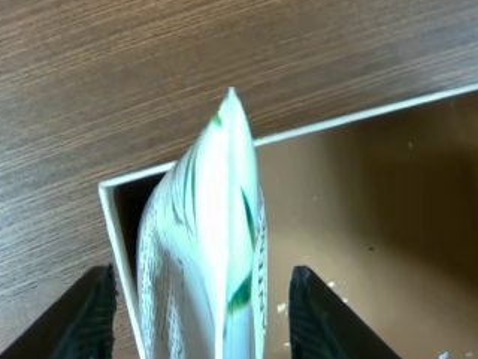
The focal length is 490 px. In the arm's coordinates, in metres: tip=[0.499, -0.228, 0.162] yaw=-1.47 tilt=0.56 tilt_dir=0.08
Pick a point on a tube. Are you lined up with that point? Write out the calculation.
Tube: at (205, 220)
Going straight down, the gripper lands at: (201, 289)
Gap right in the picture ≈ 0.001 m
Gap up in the picture ≈ 0.015 m
Picture right, in the arm's axes = (cos(yaw), sin(yaw)) = (cos(-1.47), sin(-1.47)) = (0.101, -0.995)
Picture up, in the arm's axes = (-sin(yaw), cos(yaw)) = (0.995, 0.101)
Move = gap right × picture right + gap up × picture up = 0.001 × (0.101, -0.995) + 0.015 × (0.995, 0.101) = (0.015, 0.001) m
Goal = tip + move = (0.499, -0.228) + (0.015, 0.001) = (0.514, -0.227) m
Length of the move = √(0.015² + 0.001²) = 0.015 m
Lined up (within 0.02 m)? 0.015 < 0.02, so yes
